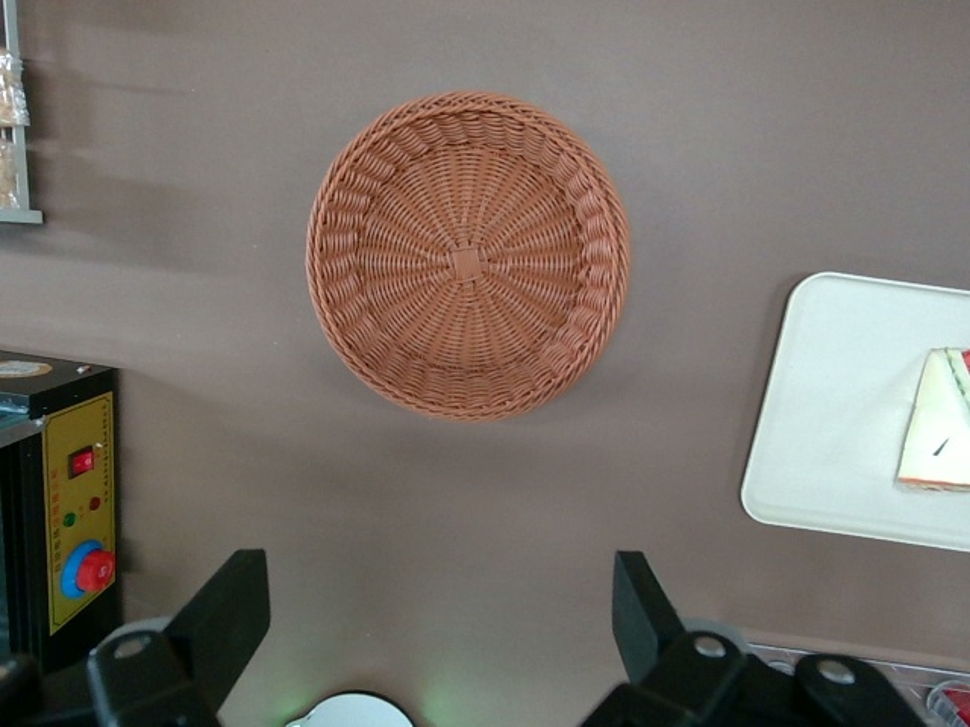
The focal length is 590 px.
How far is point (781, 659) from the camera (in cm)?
65.7
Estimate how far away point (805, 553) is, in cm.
63.5
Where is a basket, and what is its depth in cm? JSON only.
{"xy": [470, 235], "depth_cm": 56.6}
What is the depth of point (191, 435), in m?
0.644
